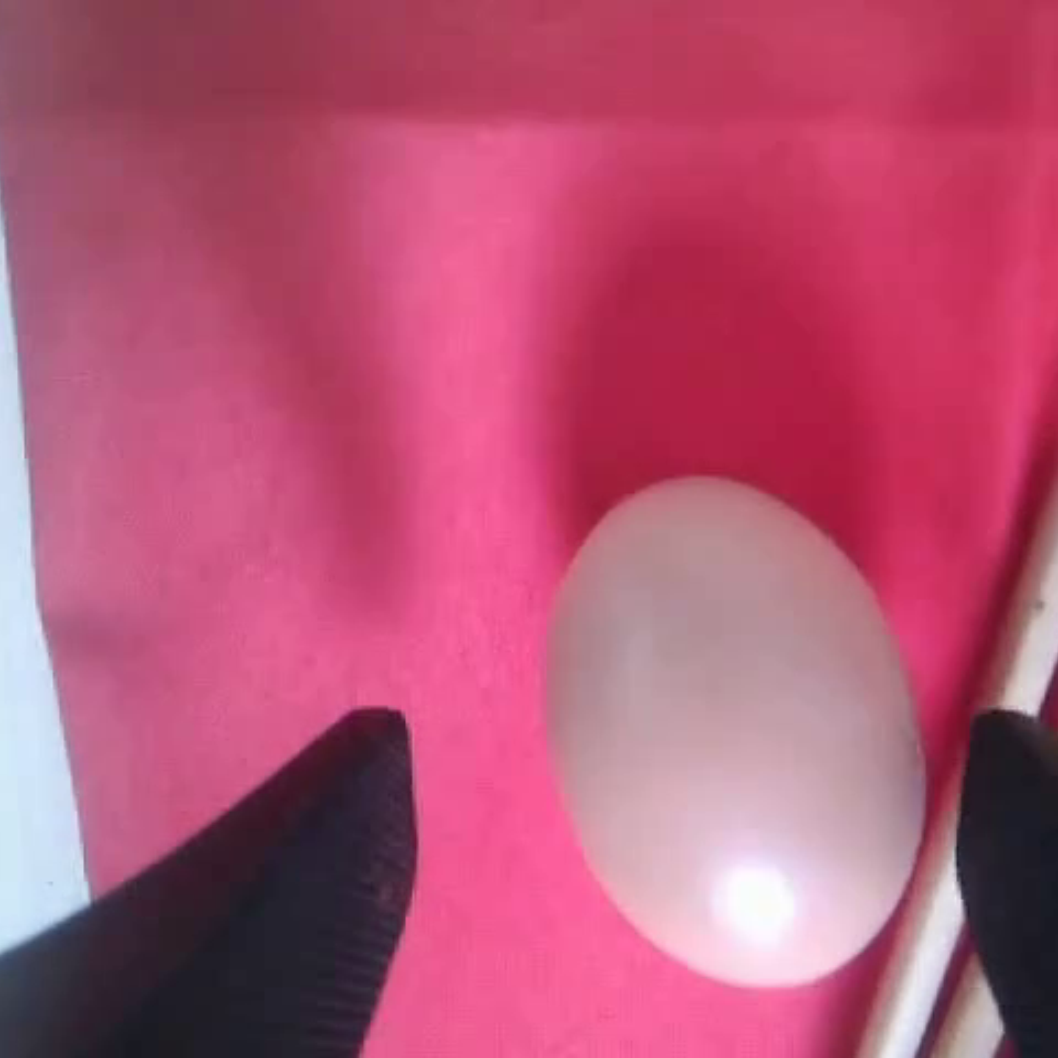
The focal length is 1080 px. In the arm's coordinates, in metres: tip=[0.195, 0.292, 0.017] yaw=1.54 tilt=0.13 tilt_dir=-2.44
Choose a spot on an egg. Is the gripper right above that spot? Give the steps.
Egg: at (730, 728)
Where the gripper would land: (696, 791)
Error right in the picture ≈ 0.004 m
Error up in the picture ≈ 0.011 m
Picture right, in the arm's axes = (cos(yaw), sin(yaw)) = (cos(1.54), sin(1.54)) = (0.031, 1.000)
Picture up, in the arm's axes = (-sin(yaw), cos(yaw)) = (-1.000, 0.031)
Move = error right * picture right + error up * picture up = 0.004 * (0.031, 1.000) + 0.011 * (-1.000, 0.031) = (-0.011, 0.004) m
New position = tip + move = (0.195, 0.292) + (-0.011, 0.004) = (0.184, 0.296) m
Distance to move = sqrt((-0.011)^2 + 0.004^2) = 0.012 m
Lined up (within 0.02 m)? 0.012 < 0.02, so yes
